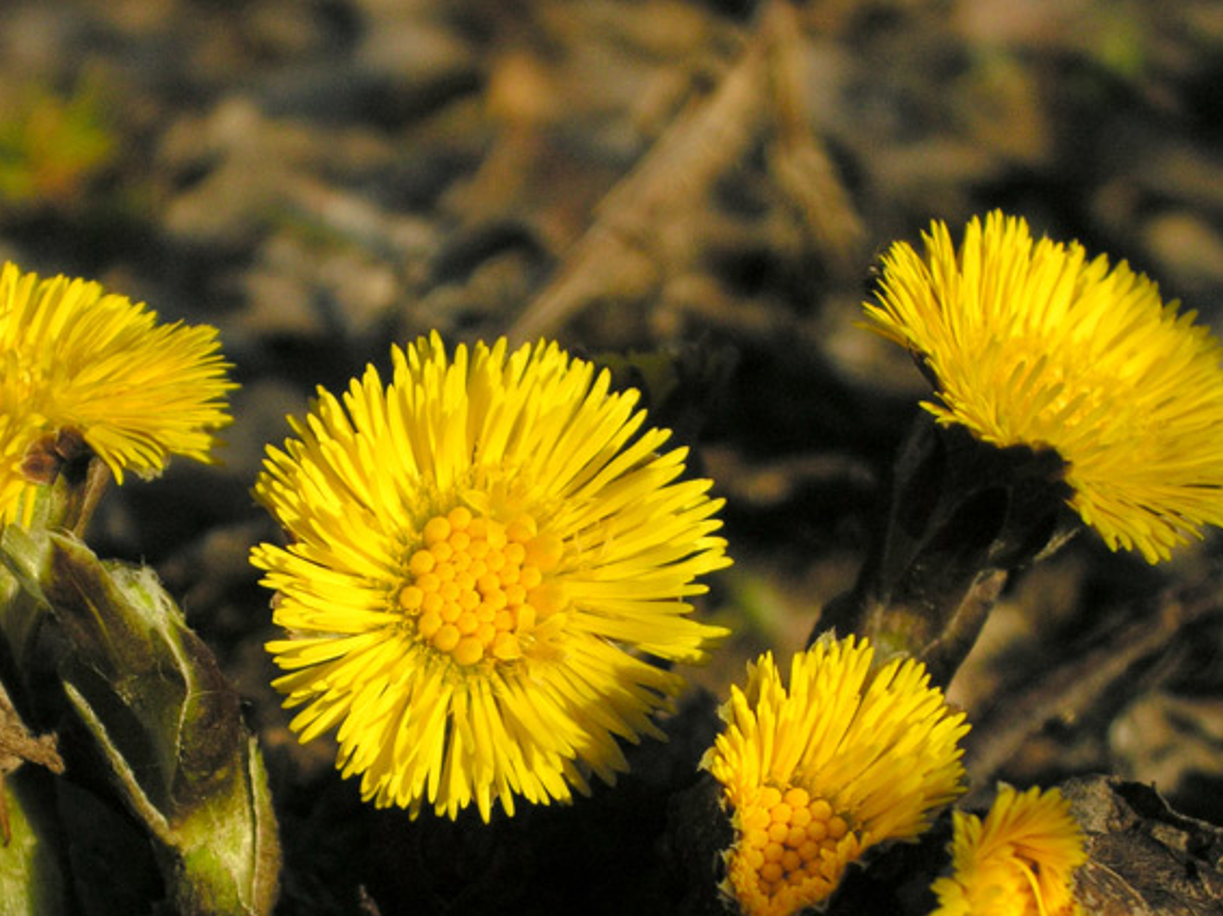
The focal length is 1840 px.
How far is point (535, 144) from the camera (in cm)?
21.8
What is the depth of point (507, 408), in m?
0.10
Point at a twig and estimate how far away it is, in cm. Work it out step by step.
Location: (656, 189)
Endpoints: (522, 341), (778, 24)
Apparent size = sqrt((778 - 522)^2 + (341 - 24)^2) = 407 px
Physical size: about 4.2 cm
Distance from the camera = focal length * physical size / apparent size = 1840 * 4.2 / 407 = 19.0 cm
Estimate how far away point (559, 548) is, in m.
0.10
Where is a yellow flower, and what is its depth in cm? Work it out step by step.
Location: (481, 574)
Endpoints: (464, 808), (503, 345)
Apparent size = sqrt((503 - 464)^2 + (808 - 345)^2) = 465 px
Physical size: about 2.6 cm
Distance from the camera = focal length * physical size / apparent size = 1840 * 2.6 / 465 = 10.3 cm
